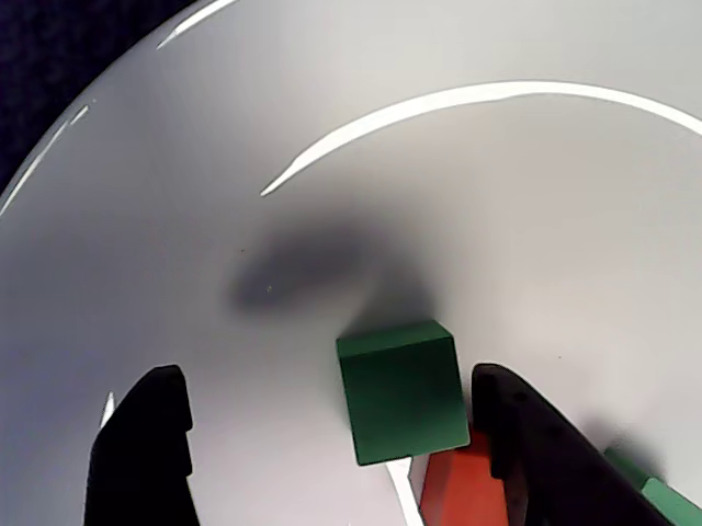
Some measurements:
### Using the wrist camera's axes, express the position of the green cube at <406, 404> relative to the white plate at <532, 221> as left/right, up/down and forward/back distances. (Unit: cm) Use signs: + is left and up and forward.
[+2.6, -3.3, -1.8]

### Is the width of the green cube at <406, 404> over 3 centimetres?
No.

